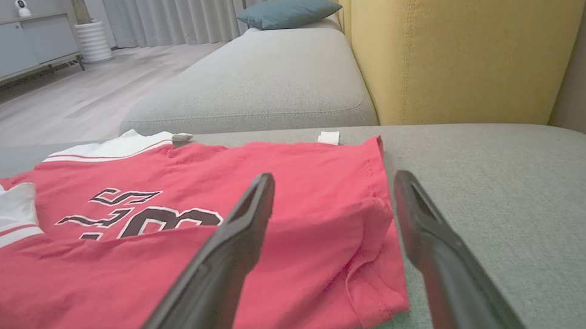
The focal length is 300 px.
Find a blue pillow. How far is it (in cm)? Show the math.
Location: (288, 12)
Opposite edges: (243, 22), (334, 2)
Span in pixels = sqrt((334 - 243)^2 + (22 - 2)^2) = 93 px
Physical span: about 52.5 cm
Depth = focal length * physical span / span in pixels = 300 * 52.5 / 93 = 169.4 cm
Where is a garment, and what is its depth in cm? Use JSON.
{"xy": [62, 262], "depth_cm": 20.9}
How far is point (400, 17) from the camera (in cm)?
49.1
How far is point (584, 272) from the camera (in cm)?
19.8
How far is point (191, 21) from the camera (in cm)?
343.9
